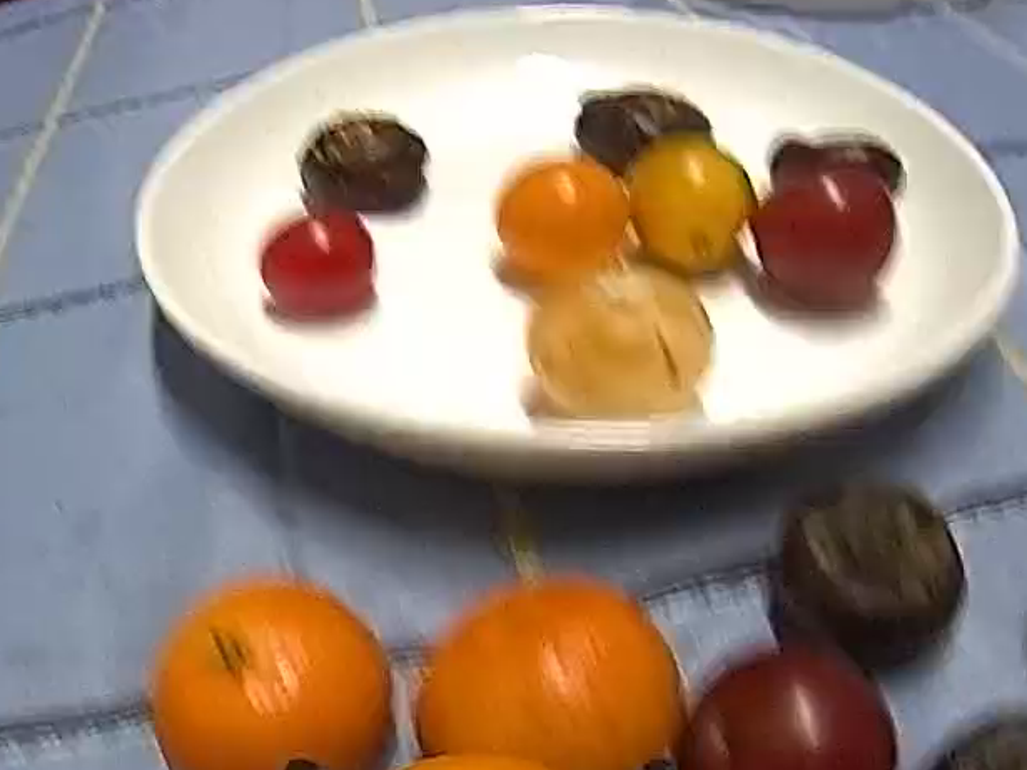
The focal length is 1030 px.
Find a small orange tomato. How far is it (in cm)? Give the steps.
Location: (558, 212)
Opposite edges: (497, 235), (628, 202)
Size in pixels = sqrt((628 - 497)^2 + (235 - 202)^2) = 135 px
Actual size: about 3.7 cm
Depth = focal length * actual size / size in pixels = 1030 * 3.7 / 135 = 28.2 cm
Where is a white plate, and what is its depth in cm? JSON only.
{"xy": [428, 371], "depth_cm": 26.2}
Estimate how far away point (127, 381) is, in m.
0.281
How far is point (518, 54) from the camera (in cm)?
36.5
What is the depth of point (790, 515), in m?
0.208
